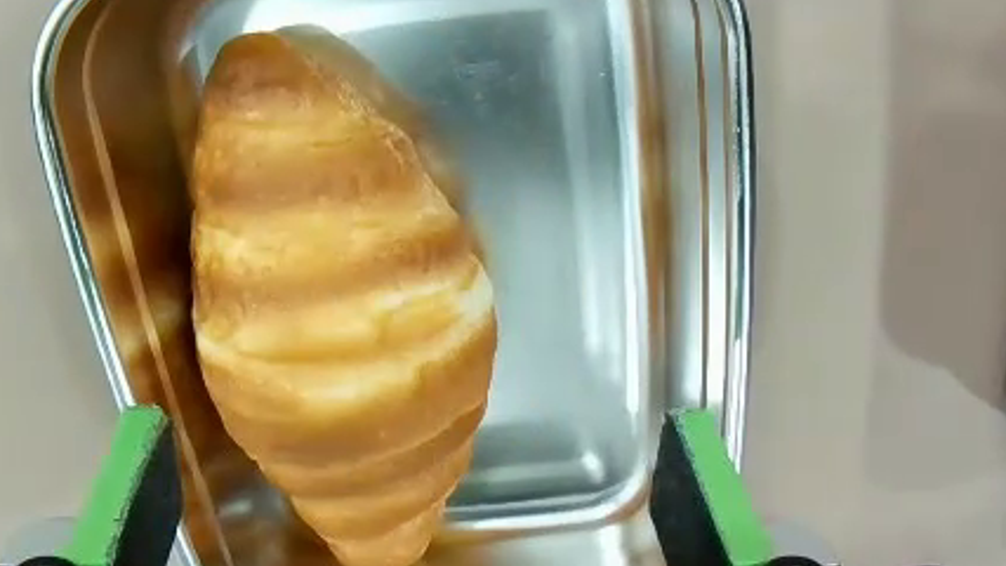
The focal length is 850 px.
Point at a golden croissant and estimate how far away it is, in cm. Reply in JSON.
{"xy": [338, 291], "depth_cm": 17.1}
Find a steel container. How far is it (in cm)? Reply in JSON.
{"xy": [731, 196], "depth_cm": 14.7}
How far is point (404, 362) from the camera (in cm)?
17.5
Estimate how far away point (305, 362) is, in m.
0.173
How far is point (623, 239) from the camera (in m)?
0.205
